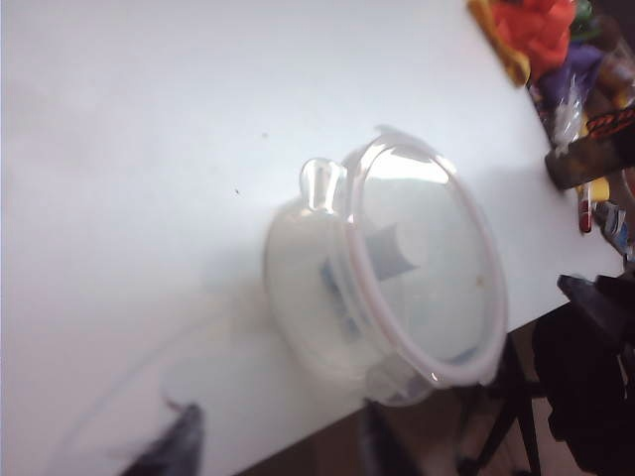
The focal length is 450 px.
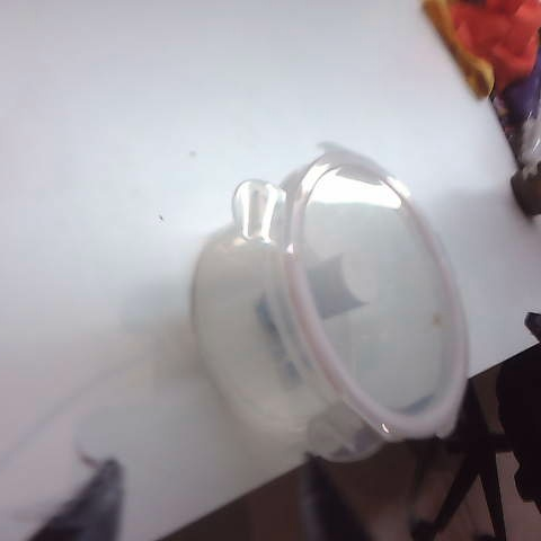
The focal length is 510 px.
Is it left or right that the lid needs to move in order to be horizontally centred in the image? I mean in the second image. Left
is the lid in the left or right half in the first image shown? Right
